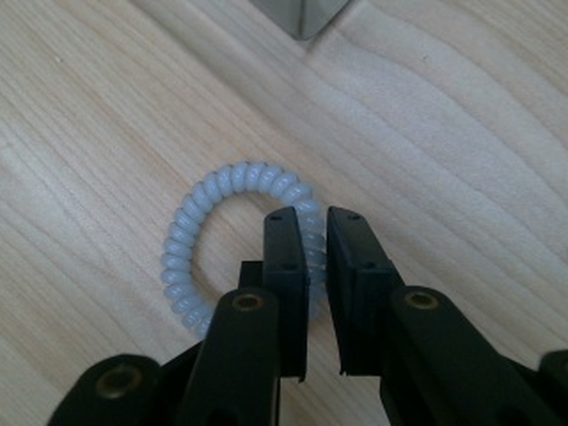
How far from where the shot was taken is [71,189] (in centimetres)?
12.3

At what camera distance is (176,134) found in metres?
0.12

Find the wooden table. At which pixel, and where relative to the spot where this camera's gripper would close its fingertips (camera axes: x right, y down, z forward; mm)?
(64, 114), offset (-79, -39, 12)

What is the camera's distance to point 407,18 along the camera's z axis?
0.12 meters

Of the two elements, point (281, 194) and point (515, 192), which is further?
point (515, 192)

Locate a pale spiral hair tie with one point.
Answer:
[206,233]

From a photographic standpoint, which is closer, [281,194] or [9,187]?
[281,194]

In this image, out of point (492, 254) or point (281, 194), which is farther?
point (492, 254)

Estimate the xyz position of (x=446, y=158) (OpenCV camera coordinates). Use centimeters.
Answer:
(5.2, -1.7, 12.3)

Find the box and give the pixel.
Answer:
[306,16]

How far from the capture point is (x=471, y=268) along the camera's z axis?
0.12 m

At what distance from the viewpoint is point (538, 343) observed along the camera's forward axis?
12.0 cm

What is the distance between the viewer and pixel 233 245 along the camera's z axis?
0.398 feet

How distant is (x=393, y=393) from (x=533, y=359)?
0.08 metres

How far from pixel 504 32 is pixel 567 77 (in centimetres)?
2.4

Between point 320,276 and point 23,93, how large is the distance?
113mm

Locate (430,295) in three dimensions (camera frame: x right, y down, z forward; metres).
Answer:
(0.026, 0.015, 0.070)

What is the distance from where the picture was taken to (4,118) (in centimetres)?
12.4

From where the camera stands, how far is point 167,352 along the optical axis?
0.388 feet

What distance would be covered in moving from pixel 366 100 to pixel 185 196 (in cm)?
6.5
